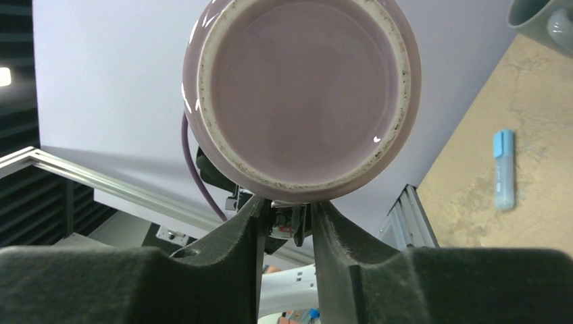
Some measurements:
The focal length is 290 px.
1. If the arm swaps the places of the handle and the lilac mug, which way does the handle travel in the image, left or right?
left
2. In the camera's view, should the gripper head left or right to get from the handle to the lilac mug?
left
